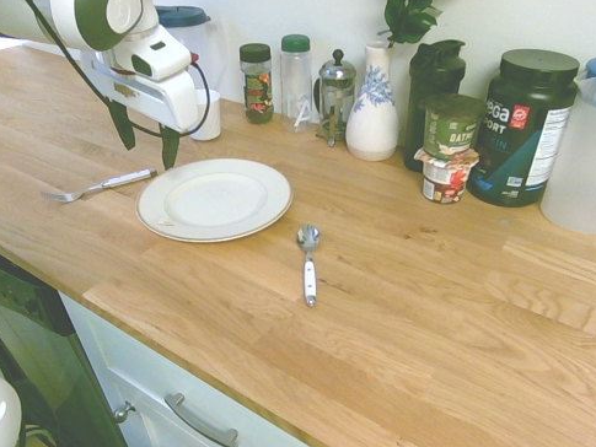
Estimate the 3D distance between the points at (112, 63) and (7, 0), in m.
0.145
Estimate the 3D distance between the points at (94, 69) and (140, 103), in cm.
9.1
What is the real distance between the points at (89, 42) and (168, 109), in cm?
15.3
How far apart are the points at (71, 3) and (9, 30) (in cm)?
9.4
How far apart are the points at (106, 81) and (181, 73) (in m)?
0.137
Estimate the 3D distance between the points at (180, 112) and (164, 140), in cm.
8.4
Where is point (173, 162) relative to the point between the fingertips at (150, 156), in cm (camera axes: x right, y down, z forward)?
4.4, 1.4, -2.0
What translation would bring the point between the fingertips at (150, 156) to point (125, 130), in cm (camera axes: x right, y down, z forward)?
-3.4, -3.8, -1.7
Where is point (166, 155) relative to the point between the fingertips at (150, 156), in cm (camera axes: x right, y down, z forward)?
4.0, 0.7, -4.6
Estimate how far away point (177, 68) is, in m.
0.631
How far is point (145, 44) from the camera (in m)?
0.620
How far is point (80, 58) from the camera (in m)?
0.705
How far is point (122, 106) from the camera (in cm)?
74.6
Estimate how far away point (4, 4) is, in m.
0.501
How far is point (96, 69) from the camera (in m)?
0.700
